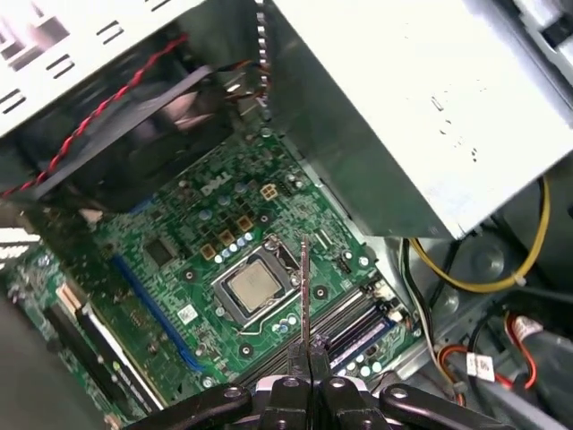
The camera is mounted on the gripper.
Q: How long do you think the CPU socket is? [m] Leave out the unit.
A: 0.066
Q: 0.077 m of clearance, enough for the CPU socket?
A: Yes.
